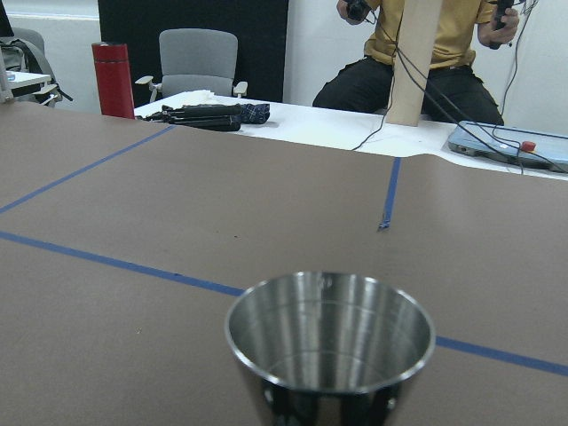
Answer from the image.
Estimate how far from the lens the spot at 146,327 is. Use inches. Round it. about 12 in
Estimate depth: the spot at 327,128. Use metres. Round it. about 1.15 m
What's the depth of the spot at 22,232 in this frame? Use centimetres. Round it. about 42 cm
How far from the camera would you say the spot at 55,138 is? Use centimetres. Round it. about 67 cm
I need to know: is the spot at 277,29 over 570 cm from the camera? no
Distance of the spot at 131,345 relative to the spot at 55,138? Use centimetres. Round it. about 52 cm
